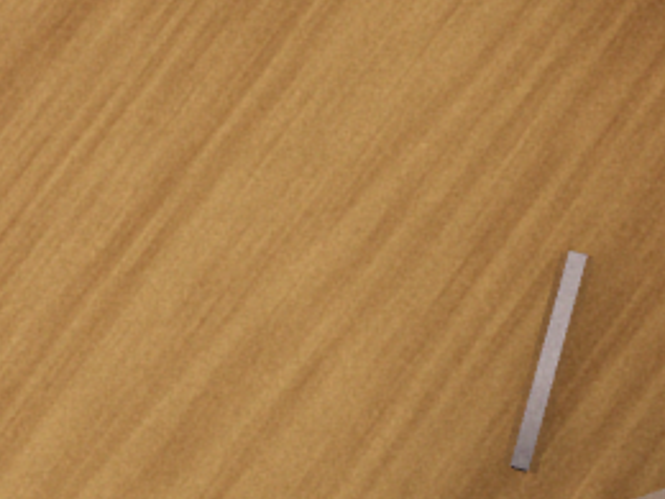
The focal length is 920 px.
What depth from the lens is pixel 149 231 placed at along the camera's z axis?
0.15 meters

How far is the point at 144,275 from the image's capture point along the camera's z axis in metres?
0.14

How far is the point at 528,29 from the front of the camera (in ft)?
0.46

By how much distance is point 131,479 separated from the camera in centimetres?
13.8

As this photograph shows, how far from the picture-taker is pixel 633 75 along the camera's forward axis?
0.444 ft

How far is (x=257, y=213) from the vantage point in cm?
14.4

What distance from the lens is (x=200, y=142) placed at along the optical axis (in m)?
0.15

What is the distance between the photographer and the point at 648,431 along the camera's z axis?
12.2 cm
